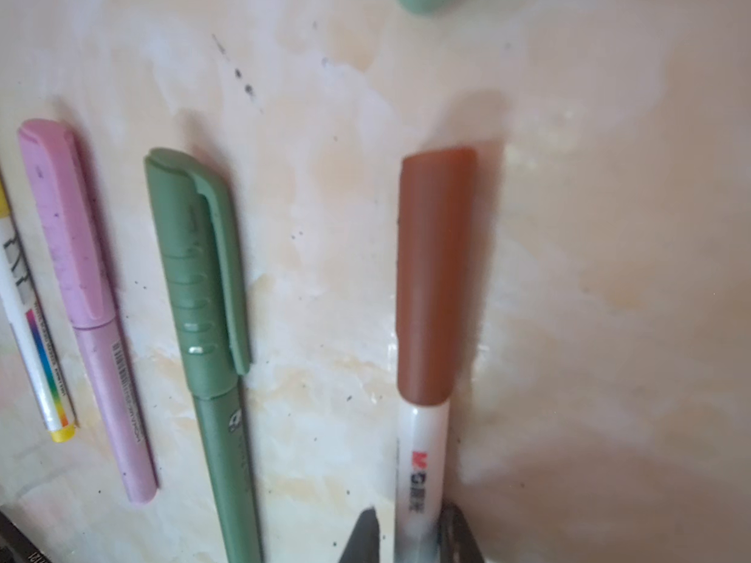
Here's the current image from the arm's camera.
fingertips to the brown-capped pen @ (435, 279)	6 cm.
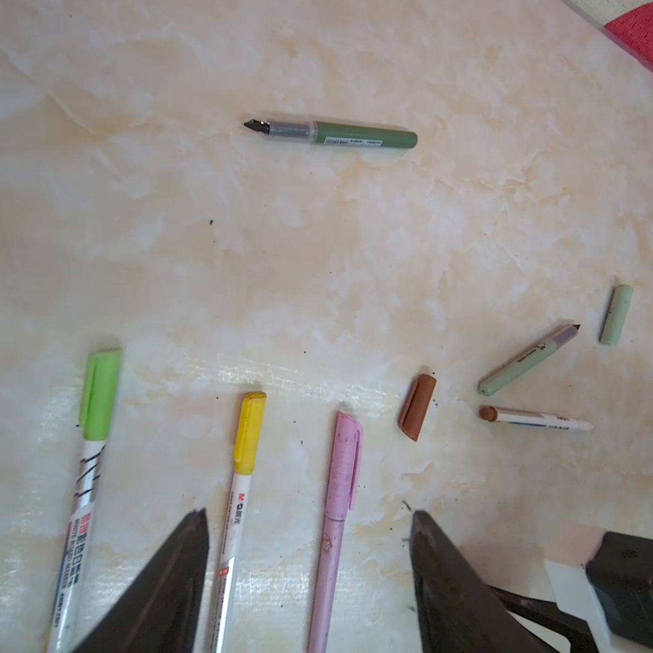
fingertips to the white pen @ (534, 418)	26 cm.
